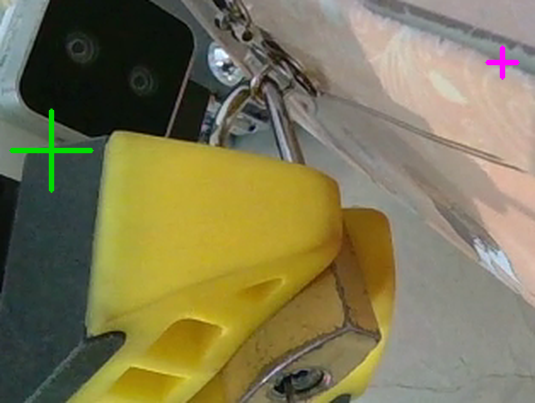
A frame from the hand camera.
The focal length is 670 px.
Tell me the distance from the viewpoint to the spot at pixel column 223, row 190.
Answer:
10.4 cm
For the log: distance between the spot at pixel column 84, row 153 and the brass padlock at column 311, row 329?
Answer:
4.9 cm
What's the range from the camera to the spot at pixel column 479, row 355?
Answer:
22.8 cm
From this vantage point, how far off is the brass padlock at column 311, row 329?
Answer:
9.9 cm
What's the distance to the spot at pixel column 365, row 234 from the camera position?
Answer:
11.2 cm
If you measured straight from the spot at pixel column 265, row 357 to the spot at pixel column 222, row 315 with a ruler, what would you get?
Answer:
1.0 cm
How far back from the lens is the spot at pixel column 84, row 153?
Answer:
11.6 cm
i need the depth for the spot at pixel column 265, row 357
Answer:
10.3 cm
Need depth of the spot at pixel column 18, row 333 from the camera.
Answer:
11.2 cm
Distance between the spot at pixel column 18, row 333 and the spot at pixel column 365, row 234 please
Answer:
6.0 cm
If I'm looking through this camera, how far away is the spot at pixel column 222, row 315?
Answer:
10.1 cm
